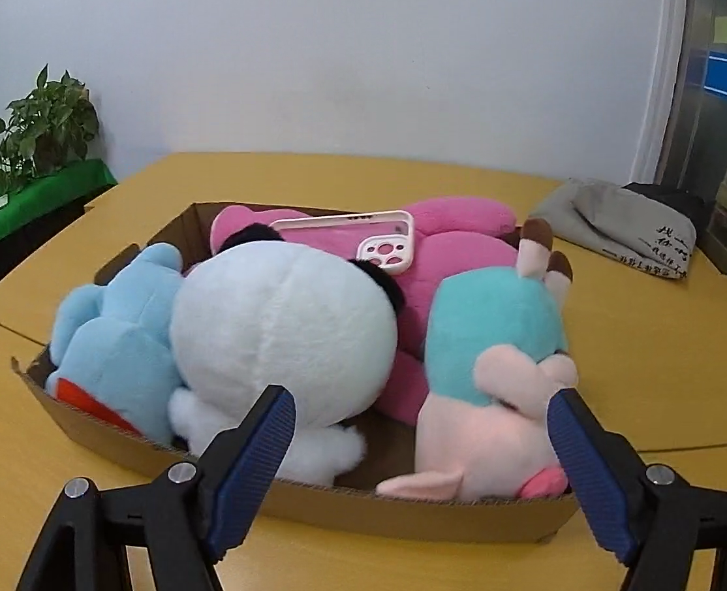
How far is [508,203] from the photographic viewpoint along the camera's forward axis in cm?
74.4

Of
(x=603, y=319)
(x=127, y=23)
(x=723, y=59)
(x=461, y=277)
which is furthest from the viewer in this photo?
(x=127, y=23)

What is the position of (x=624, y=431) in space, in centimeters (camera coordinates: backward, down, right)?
(-30.5, 13.2, 24.1)

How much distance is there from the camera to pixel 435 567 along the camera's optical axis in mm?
229

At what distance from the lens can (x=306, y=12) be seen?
2.603ft

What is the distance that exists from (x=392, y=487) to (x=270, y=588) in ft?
0.41

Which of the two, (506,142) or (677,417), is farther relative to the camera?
(506,142)

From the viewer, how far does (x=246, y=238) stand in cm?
31.3

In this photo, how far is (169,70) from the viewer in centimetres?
93.1

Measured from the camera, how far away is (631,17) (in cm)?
61.9

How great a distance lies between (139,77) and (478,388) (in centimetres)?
127.4

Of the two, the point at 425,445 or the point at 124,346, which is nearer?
the point at 425,445

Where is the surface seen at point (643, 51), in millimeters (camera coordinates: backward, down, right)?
(-659, -592, 652)

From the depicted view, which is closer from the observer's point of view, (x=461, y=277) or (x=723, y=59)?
(x=461, y=277)

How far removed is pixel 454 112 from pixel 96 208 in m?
0.87

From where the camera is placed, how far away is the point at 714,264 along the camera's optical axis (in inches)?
24.05

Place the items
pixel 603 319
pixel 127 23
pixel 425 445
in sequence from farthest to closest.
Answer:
pixel 127 23, pixel 603 319, pixel 425 445

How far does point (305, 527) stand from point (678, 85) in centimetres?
113.5

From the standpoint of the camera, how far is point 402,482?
0.21 m

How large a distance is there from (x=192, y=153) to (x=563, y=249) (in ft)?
3.37

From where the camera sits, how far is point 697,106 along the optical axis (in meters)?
0.65

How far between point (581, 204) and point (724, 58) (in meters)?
0.58

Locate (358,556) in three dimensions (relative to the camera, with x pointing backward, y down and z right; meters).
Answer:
(-0.239, 0.182, -0.010)
